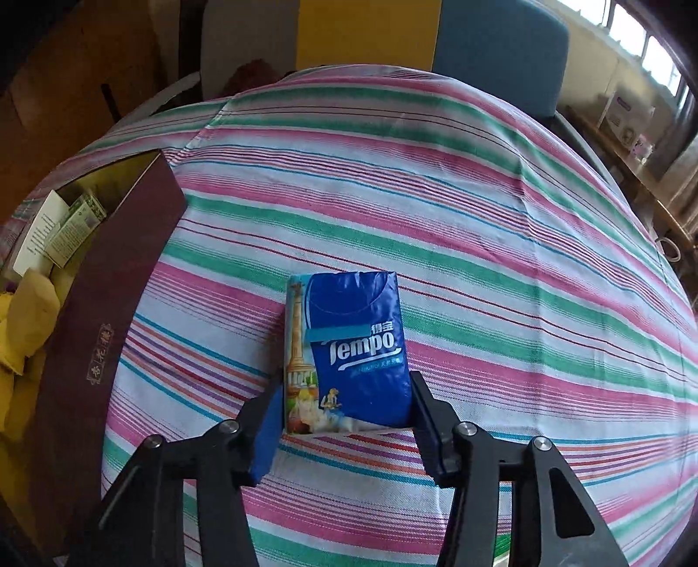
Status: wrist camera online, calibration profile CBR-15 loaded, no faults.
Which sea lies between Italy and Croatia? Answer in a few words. The Adriatic Sea
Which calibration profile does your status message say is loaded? The loaded calibration profile is CBR-15.
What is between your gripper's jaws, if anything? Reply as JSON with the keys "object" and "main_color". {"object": "Tempo tissue pack", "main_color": "blue"}
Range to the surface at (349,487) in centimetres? Depth: 10.4 cm.
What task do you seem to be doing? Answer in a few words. Picking up or placing a small pack
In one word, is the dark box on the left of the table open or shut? Open
